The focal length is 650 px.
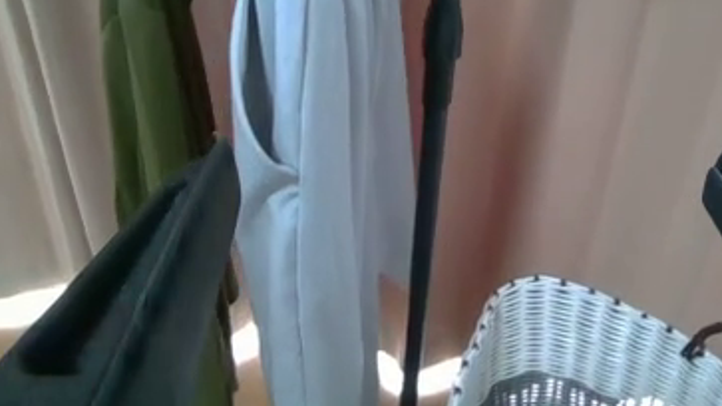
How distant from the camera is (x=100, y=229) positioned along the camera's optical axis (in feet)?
3.74

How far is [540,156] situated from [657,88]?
19.3 centimetres

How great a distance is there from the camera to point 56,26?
89.6 centimetres

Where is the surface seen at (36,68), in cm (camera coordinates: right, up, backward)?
(-45.3, 19.0, -96.7)

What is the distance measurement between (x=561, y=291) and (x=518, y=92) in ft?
0.94

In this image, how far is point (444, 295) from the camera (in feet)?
3.76

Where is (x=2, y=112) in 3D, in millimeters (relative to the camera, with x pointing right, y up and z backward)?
(-529, 135, -1027)

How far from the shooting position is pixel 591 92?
0.89 m

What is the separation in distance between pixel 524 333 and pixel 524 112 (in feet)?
1.02

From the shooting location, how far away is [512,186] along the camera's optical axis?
1.00 meters

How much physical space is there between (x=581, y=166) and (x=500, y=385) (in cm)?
35.5

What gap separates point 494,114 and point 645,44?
224mm

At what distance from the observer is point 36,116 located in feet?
3.36

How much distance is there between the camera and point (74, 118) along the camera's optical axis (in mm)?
990

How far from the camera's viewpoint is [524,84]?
2.932 ft

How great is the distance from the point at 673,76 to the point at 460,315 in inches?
21.86

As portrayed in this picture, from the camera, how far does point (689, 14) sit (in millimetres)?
797

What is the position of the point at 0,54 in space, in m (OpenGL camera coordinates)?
(-0.504, 0.209, -0.972)
